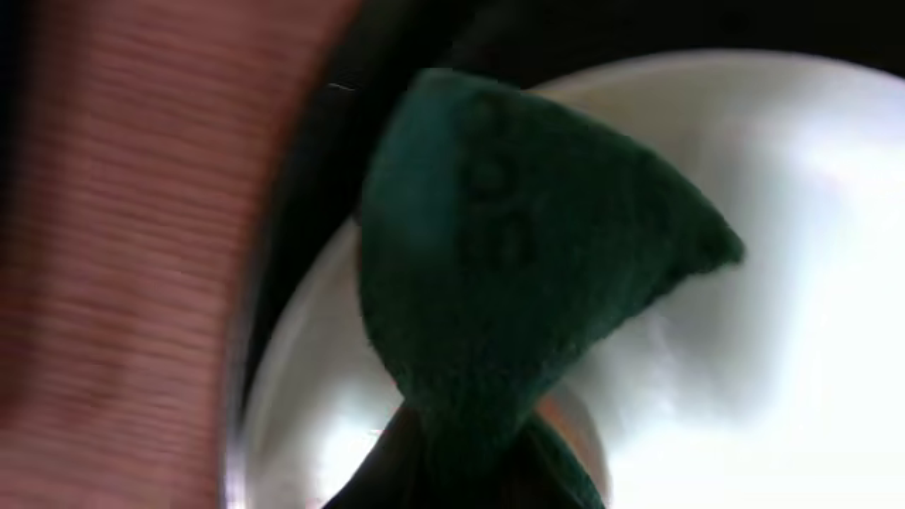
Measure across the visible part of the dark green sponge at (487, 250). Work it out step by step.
Real size ≈ 5.6 cm
Edge pixels: (378, 351), (617, 133)
Size in the image = sqrt((617 - 378)^2 + (351 - 133)^2) = 323 px
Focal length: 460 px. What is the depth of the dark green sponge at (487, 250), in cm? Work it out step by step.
Depth = focal length * real size / size in the image = 460 * 5.6 / 323 = 8.0 cm
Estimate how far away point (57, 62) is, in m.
0.10
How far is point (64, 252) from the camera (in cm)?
10.5
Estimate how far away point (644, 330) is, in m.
0.11
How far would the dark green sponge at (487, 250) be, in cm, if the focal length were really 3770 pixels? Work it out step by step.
Depth = focal length * real size / size in the image = 3770 * 5.6 / 323 = 65.4 cm
